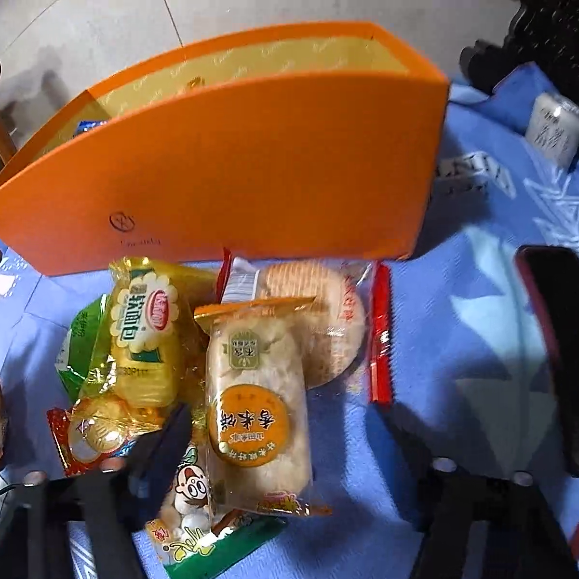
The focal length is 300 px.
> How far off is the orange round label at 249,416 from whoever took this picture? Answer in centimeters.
11.0 cm
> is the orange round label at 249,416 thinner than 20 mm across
no
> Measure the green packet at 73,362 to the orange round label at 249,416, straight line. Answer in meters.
0.111 m
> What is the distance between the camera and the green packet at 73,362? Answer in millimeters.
139 mm
